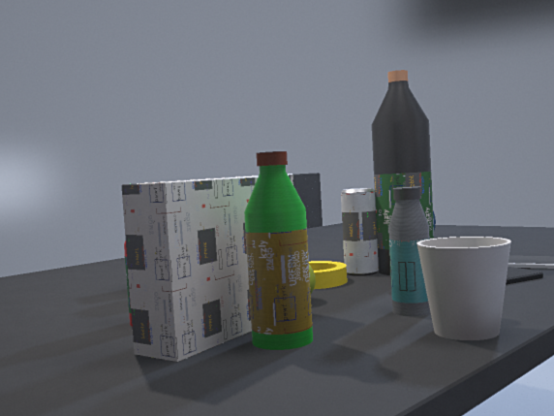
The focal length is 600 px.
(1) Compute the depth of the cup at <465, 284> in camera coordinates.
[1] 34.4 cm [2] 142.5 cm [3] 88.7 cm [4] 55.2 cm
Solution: [4] 55.2 cm
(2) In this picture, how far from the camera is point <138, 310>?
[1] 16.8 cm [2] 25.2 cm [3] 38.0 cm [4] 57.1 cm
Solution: [4] 57.1 cm
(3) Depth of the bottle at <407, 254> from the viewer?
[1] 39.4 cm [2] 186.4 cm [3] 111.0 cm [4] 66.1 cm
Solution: [4] 66.1 cm
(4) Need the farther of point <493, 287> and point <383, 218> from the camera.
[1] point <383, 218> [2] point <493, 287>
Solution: [1] point <383, 218>
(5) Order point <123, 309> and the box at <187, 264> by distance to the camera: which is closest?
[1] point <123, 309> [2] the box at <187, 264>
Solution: [2] the box at <187, 264>
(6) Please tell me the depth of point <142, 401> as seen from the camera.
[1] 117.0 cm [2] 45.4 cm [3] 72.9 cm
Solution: [2] 45.4 cm
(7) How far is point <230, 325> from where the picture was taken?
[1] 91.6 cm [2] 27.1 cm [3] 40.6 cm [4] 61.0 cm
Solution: [4] 61.0 cm
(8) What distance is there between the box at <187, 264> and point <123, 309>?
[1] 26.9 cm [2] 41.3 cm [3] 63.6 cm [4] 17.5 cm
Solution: [1] 26.9 cm
